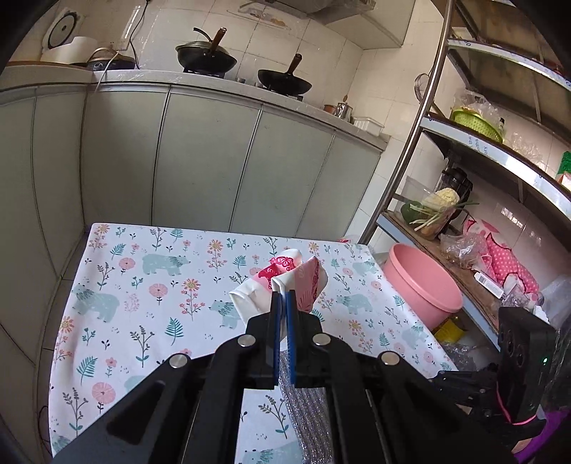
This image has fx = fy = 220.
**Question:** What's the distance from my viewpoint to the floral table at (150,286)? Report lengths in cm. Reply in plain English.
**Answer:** The floral table at (150,286) sits 22.1 centimeters from the camera.

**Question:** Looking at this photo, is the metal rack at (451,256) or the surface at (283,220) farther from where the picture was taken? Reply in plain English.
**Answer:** Looking at the metal rack at (451,256) and the surface at (283,220), the one further back is the surface at (283,220).

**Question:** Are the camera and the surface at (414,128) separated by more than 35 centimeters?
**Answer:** yes

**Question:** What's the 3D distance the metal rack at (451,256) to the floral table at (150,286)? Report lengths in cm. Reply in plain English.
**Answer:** distance from the metal rack at (451,256) to the floral table at (150,286) is roughly 72.8 centimeters

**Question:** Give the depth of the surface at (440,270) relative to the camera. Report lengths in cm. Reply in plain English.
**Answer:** Seen from the camera, the surface at (440,270) lies at a depth of 47.5 centimeters.

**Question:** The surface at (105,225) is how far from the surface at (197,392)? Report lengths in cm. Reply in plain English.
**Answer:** In the real scene, the surface at (197,392) and the surface at (105,225) are separated by 31.9 centimeters, point to point.

